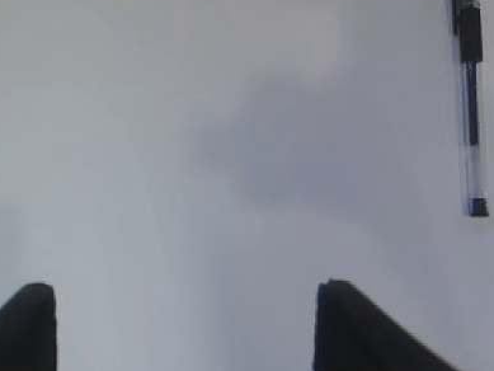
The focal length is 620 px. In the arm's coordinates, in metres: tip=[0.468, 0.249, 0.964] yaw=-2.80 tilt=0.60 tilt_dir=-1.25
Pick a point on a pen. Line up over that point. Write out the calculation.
Pen: at (469, 83)
Spot straight below the gripper: (175, 317)
Error right in the picture ≈ 0.155 m
Error up in the picture ≈ 0.122 m
Picture right, in the arm's axes = (cos(yaw), sin(yaw)) = (cos(-2.80), sin(-2.80)) = (-0.942, -0.335)
Picture up, in the arm's axes = (-sin(yaw), cos(yaw)) = (0.335, -0.942)
Move = error right × picture right + error up × picture up = 0.155 × (-0.942, -0.335) + 0.122 × (0.335, -0.942) = (-0.105, -0.167) m
Target = tip + move = (0.468, 0.249) + (-0.105, -0.167) = (0.363, 0.082) m
Length of the move = √((-0.105)² + (-0.167)²) = 0.197 m
Lined up before moving (within 0.02 m)? 0.197 ≥ 0.02, so no
